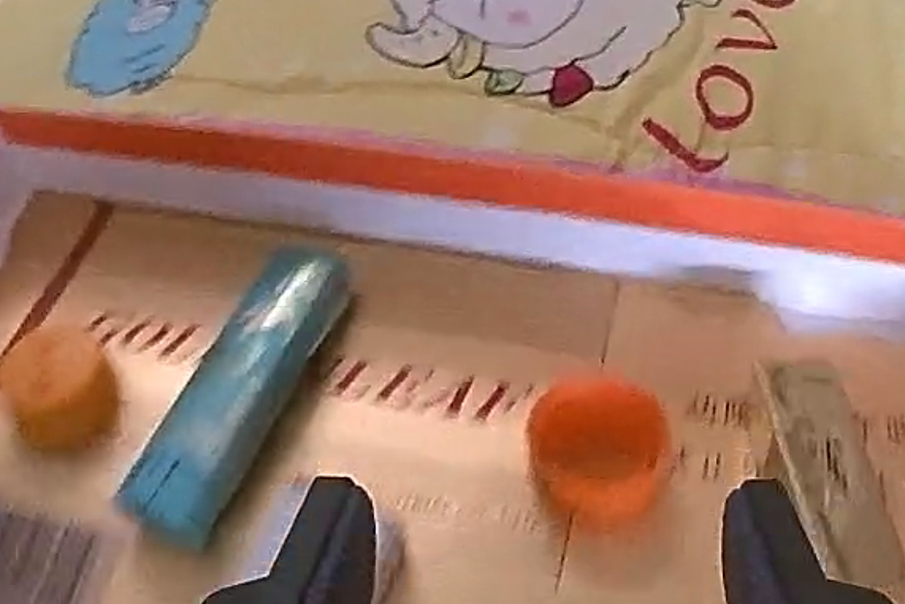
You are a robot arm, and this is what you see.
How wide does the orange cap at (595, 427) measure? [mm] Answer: Approximately 29 mm
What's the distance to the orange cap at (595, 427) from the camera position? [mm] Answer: Approximately 200 mm
